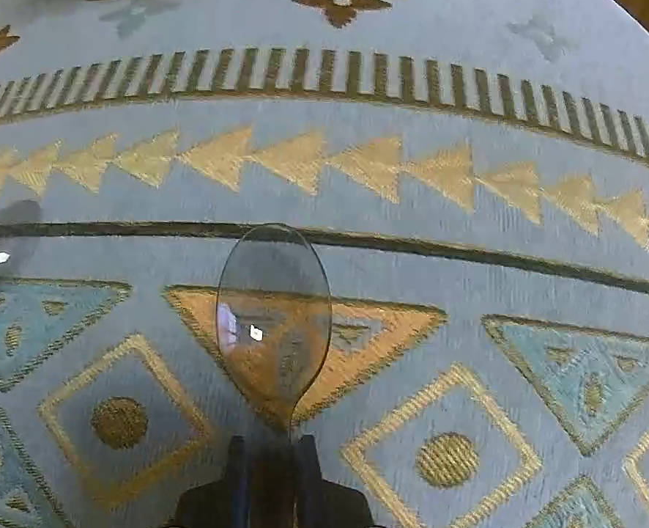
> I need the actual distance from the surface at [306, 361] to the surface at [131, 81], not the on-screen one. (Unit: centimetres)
about 13.8cm
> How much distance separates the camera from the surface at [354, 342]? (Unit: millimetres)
about 123mm
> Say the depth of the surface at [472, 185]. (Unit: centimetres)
about 14.5cm
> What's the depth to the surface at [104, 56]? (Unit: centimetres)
about 17.8cm
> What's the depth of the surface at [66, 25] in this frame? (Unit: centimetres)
about 19.3cm
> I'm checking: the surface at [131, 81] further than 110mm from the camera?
yes
